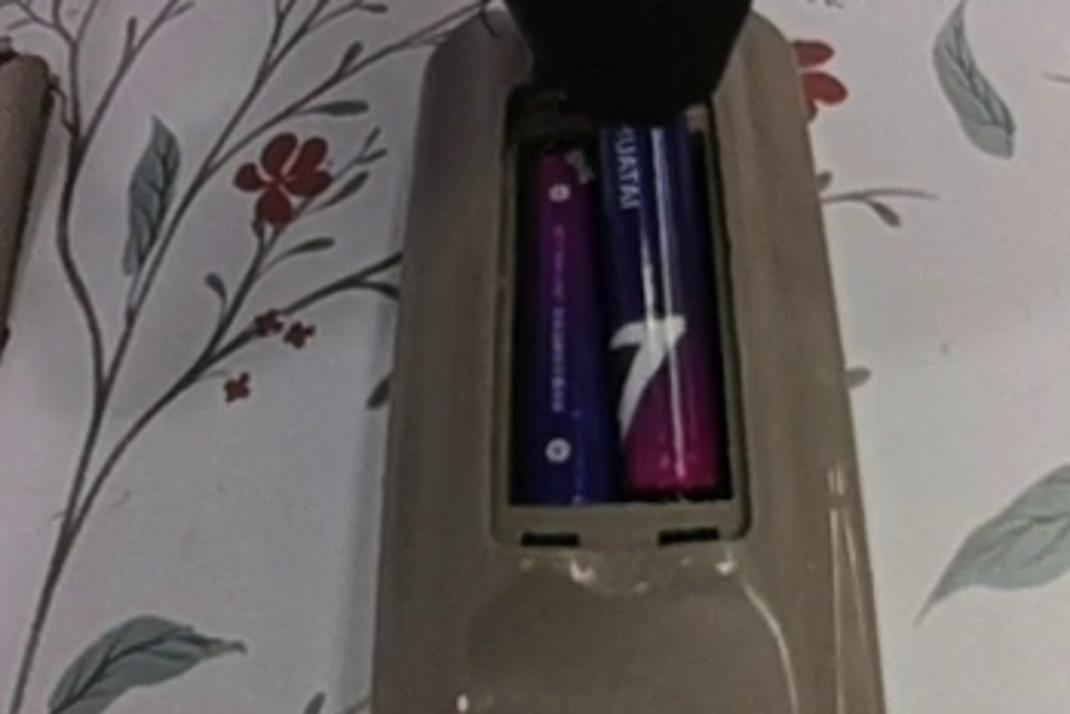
A grasp on the battery at <651, 197> requires a jaw opening of about 1.0 cm.
The flowery cloth at <16, 645> lies at a distance from the battery at <651, 197> of about 9.4 cm.
The distance from the camera to the flowery cloth at <16, 645> comes out to 11.1 cm.
From where the picture was taken, the battery at <651, 197> is about 10.9 cm away.
